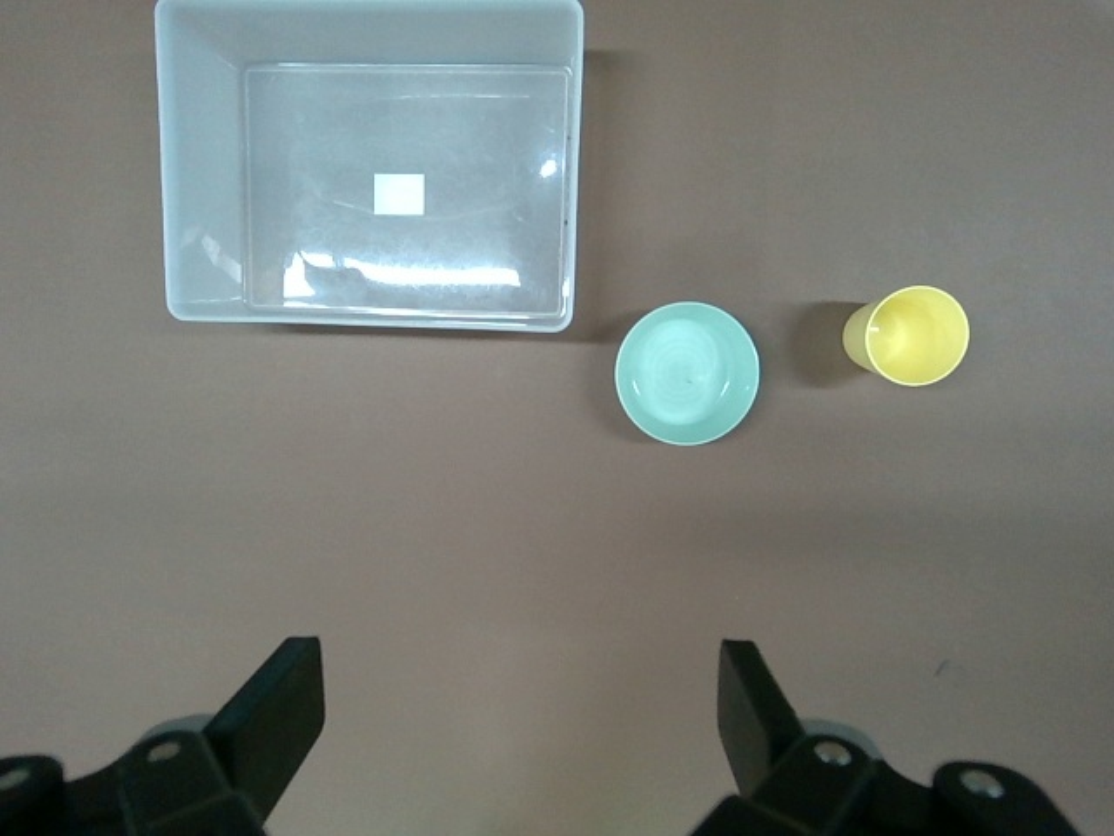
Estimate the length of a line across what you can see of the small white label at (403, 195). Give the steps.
Actual span ≈ 4.4 cm
Edge pixels: (375, 195), (423, 195)
Span in pixels = 423 - 375 = 48 px
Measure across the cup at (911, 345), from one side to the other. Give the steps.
Actual span ≈ 8.1 cm
Edge pixels: (888, 296), (929, 383)
Span in pixels = √((929 - 888)² + (383 - 296)²) = 96 px
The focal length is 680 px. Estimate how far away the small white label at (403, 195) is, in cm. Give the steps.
Depth = focal length · actual span / span in pixels = 680 · 4.4 / 48 = 62.3 cm
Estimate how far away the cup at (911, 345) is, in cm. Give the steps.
Depth = focal length · actual span / span in pixels = 680 · 8.1 / 96 = 57.4 cm
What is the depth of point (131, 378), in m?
0.637
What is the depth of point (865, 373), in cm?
60.0
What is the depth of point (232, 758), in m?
0.113
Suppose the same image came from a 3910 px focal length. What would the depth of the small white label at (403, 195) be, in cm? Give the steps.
Depth = focal length · actual span / span in pixels = 3910 · 4.4 / 48 = 358.4 cm
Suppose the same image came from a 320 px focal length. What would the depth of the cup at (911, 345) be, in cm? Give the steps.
Depth = focal length · actual span / span in pixels = 320 · 8.1 / 96 = 27.0 cm
